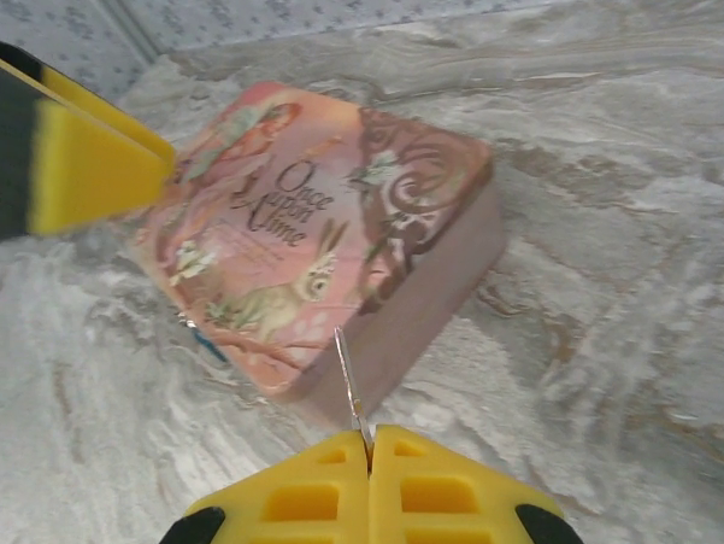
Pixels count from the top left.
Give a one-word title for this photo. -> Storybox
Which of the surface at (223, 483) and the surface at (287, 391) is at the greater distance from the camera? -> the surface at (223, 483)
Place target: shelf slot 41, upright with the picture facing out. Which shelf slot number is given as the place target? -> The place target is shelf slot 41.
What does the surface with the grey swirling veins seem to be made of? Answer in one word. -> Marble
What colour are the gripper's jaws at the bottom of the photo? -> Bright yellow
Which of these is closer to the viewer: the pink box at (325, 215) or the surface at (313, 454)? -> the surface at (313, 454)
